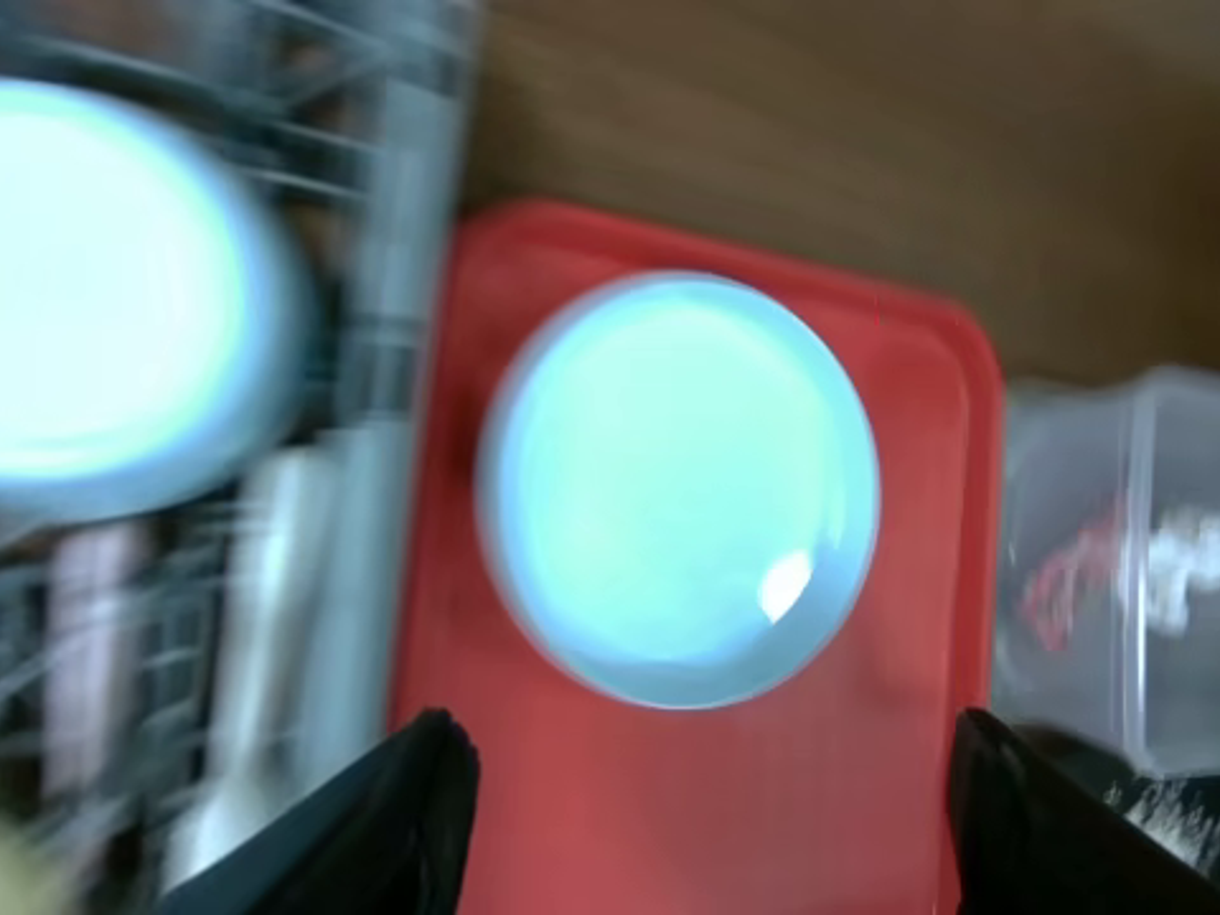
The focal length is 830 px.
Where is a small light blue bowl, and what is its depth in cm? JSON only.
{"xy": [64, 280], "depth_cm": 20.2}
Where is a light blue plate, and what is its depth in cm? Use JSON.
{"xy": [679, 489], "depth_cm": 37.3}
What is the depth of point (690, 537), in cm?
37.3
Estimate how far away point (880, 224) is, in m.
0.440
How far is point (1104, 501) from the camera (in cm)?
39.4
